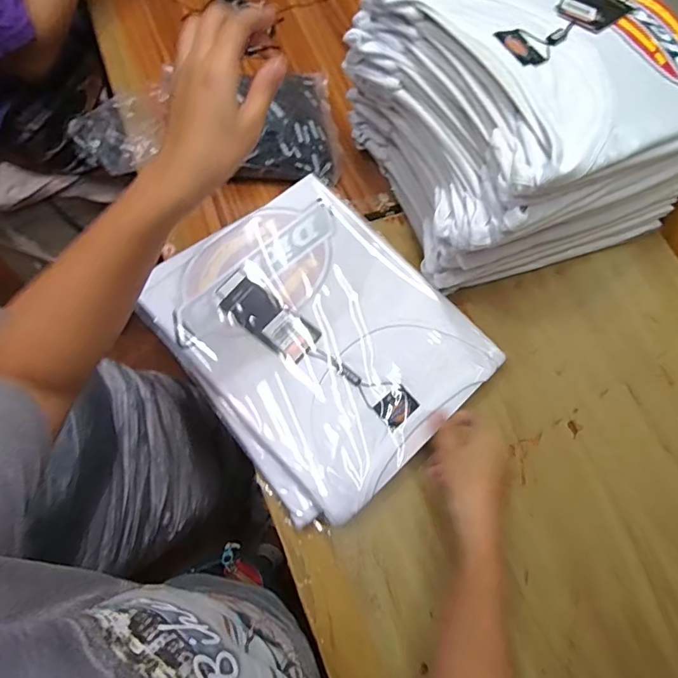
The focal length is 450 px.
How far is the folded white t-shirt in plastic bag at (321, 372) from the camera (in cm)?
49.5
